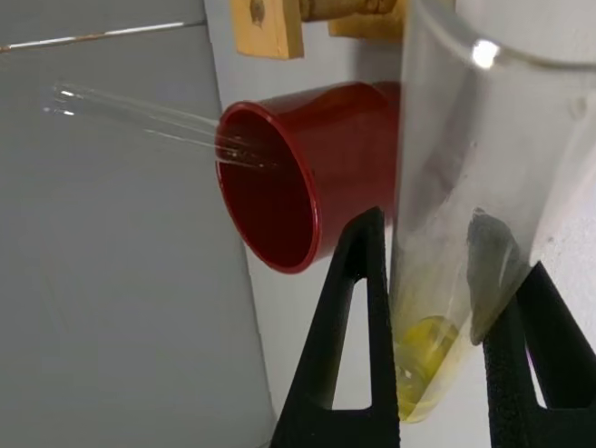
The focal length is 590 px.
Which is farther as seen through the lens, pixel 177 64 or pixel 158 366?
pixel 158 366

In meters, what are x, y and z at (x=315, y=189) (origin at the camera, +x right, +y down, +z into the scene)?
(0.008, -0.014, 0.243)

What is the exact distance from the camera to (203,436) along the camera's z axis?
1.822ft

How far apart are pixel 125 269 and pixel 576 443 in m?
0.425

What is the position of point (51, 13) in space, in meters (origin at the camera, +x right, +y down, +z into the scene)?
(-0.148, -0.128, 0.386)

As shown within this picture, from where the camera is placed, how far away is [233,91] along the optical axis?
1.459 feet

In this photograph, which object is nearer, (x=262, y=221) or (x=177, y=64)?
(x=262, y=221)

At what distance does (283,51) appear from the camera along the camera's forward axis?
232 millimetres

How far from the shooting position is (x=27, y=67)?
38.7 centimetres

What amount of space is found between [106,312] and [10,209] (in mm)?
103

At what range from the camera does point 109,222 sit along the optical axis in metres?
0.446

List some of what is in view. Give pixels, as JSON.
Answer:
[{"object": "empty clear tube", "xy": [152, 123]}, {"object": "dark red cup", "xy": [298, 172]}]

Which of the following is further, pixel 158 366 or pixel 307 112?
pixel 158 366

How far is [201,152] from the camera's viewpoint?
47.2cm

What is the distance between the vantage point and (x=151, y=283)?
1.573ft

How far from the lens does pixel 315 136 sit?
250mm

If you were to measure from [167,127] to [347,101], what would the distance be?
21.3 cm

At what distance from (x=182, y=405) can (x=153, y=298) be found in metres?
0.113
